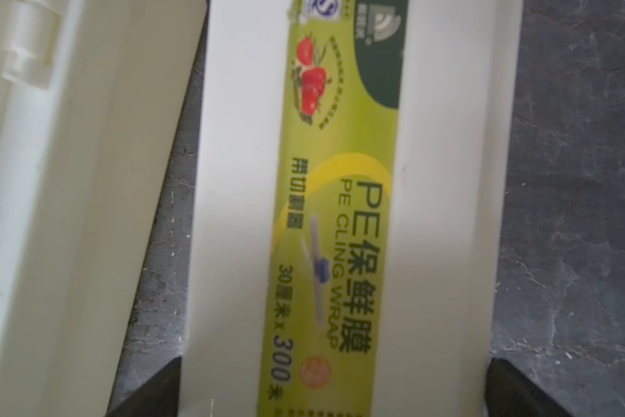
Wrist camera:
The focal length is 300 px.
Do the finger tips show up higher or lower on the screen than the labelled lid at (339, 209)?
lower
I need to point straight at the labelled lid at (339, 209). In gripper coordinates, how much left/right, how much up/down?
left 0.3 cm; up 4.9 cm
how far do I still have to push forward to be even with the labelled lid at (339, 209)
0.9 cm
